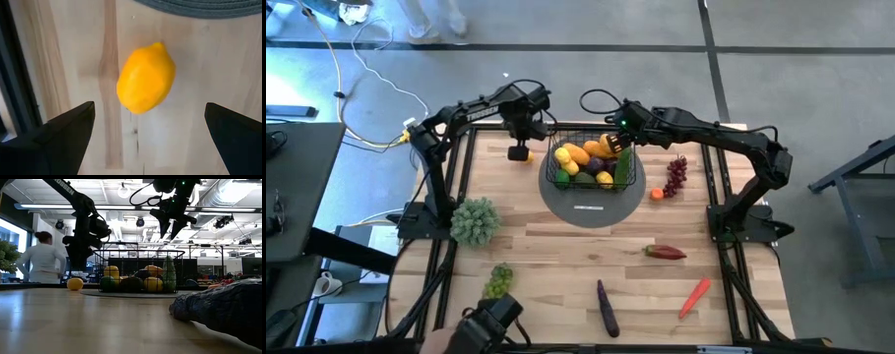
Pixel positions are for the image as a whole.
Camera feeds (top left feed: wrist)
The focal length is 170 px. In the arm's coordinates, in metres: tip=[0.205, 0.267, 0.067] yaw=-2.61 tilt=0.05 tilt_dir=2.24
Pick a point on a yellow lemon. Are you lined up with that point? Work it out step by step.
Yellow lemon: pixel (146, 78)
Going straight down, the gripper lands at: (150, 85)
Gap right in the image ≈ -0.004 m
Gap up in the image ≈ 0.006 m
Image right, in the arm's axes = (cos(yaw), sin(yaw)) = (cos(-2.61), sin(-2.61)) = (-0.862, -0.507)
Image up, in the arm's axes = (-sin(yaw), cos(yaw)) = (0.507, -0.862)
Move = gap right × image right + gap up × image up = -0.004 × (-0.862, -0.507) + 0.006 × (0.507, -0.862) = (0.006, -0.003) m
Target = tip + move = (0.205, 0.267) + (0.006, -0.003) = (0.211, 0.264) m
Length of the move = √(0.006² + (-0.003)²) = 0.007 m
Lined up (within 0.02 m)? 0.007 < 0.02, so yes
